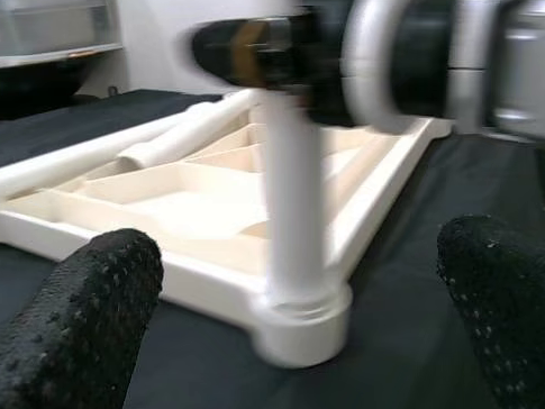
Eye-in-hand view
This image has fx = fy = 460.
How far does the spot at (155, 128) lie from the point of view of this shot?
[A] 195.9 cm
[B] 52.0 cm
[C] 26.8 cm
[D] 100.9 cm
B
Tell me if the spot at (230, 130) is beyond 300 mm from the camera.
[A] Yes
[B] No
A
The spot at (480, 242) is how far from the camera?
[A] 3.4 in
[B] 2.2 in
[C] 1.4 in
A
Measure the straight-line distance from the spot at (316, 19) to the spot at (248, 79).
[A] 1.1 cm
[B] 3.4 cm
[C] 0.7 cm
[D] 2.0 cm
B
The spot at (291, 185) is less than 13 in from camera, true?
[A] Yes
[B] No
A
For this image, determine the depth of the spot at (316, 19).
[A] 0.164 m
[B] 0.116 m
A
